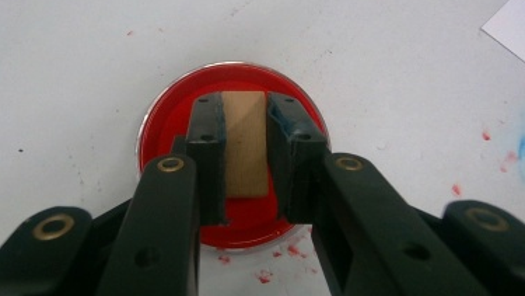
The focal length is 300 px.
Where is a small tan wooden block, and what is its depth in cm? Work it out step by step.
Pixel: (245, 155)
Edge pixels: (243, 91), (246, 196)
Apparent size = √((246 - 243)² + (196 - 91)²) = 105 px
Physical size ≈ 3.7 cm
Distance = focal length × physical size / apparent size = 300 × 3.7 / 105 = 10.6 cm
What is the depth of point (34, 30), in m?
0.15
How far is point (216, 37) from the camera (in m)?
0.15
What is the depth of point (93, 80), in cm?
14.7
